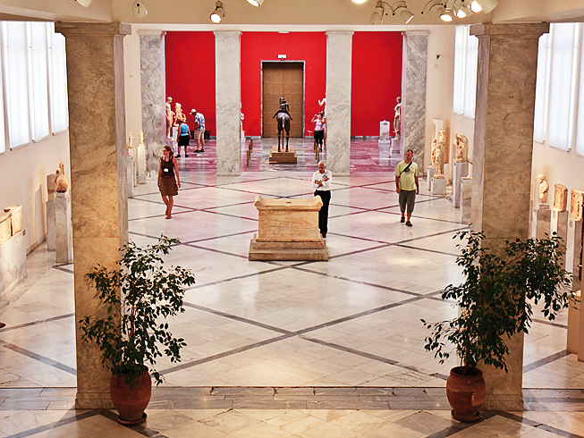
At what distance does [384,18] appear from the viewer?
7764 millimetres

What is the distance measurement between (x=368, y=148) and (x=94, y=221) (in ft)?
81.1

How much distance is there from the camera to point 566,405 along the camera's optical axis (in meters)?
7.58

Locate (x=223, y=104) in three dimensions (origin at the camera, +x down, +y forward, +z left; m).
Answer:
(-3.22, 22.56, 1.93)

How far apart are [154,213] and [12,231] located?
600 cm

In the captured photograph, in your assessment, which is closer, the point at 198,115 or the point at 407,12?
the point at 407,12

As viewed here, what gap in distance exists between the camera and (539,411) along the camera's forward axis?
24.5 feet

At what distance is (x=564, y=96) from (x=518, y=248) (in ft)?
23.6

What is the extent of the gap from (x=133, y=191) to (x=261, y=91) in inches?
612

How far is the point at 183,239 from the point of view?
14.9 metres

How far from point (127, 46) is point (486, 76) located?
17239 millimetres

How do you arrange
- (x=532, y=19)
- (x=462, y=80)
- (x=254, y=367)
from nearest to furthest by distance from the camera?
(x=532, y=19) < (x=254, y=367) < (x=462, y=80)

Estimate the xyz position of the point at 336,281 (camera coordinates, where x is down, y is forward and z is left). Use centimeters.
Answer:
(93, 1201, -67)

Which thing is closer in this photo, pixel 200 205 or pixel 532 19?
pixel 532 19

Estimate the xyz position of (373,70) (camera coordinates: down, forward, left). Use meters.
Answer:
(-6.32, 34.15, -3.45)

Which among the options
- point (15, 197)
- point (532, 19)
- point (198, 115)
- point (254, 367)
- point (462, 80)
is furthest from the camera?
point (198, 115)

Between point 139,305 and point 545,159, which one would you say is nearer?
point 139,305

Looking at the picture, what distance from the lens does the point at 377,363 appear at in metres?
8.69

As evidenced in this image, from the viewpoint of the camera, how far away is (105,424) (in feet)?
23.6

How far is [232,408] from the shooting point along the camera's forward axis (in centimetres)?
749

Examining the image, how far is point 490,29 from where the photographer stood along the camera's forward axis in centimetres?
701

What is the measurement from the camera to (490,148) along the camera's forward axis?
23.8 ft

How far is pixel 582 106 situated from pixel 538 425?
6680 millimetres
